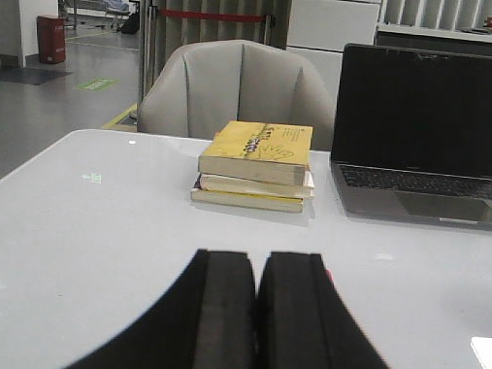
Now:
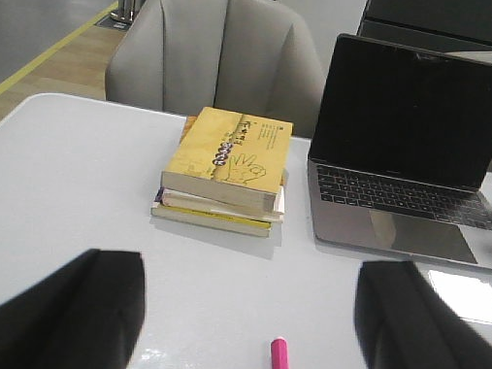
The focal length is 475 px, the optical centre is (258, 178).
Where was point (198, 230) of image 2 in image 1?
[235, 209]
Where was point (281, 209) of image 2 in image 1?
[311, 185]
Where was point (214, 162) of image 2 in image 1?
[245, 150]
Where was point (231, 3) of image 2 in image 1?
[245, 54]
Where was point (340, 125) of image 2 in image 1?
[356, 127]
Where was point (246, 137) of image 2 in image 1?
[271, 135]
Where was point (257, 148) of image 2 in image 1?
[283, 141]
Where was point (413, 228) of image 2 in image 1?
[440, 203]
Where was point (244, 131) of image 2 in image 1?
[268, 132]
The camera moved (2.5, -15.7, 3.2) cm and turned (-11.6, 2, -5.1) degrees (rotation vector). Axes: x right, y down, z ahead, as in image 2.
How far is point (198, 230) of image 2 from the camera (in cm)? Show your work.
Match in image 1: (235, 209)
Lens distortion: small
Corrected for the turn = (235, 209) rotated by (11.6, -2, 5.1) degrees = (220, 110)
Parallax in y = 110 − 230 = -120 px
Pixels from centre = 110 − 178 = -68 px
Depth = (focal length × move down − pixels from centre × move ahead) ÷ parallax = (475 × (-15.7) − (-68) × 3.2) ÷ (-120) = (-7457.5 − (-217.6)) ÷ (-120) = -7239.9 ÷ (-120) = 60.3 cm
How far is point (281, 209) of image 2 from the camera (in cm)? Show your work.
Match in image 1: (311, 185)
Lens distortion: small
Corrected for the turn = (311, 185) rotated by (11.6, -2, 5.1) degrees = (298, 92)
Parallax in y = 92 − 209 = -117 px
Pixels from centre = 92 − 178 = -86 px
Depth = (focal length × move down − pixels from centre × move ahead) ÷ parallax = (475 × (-15.7) − (-86) × 3.2) ÷ (-117) = (-7457.5 − (-275.2)) ÷ (-117) = -7182.3 ÷ (-117) = 61.4 cm
